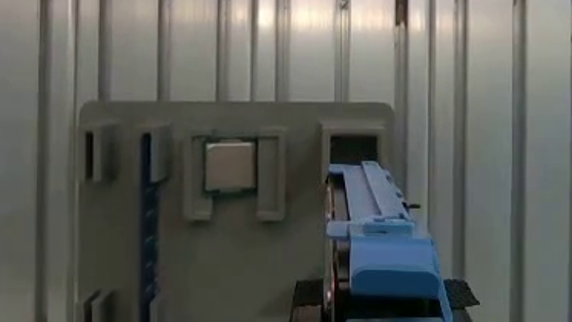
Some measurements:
**Work out how far the grey fixture plate seen at column 233, row 284 is from the square chip seen at column 227, row 163. Measure in mm.**
81 mm

**Does a 20 mm opening suffice to grasp the square chip across its width? Return a boolean.**
False

**Find the distance between the grey fixture plate and the camera. Measure in mm.**
396 mm

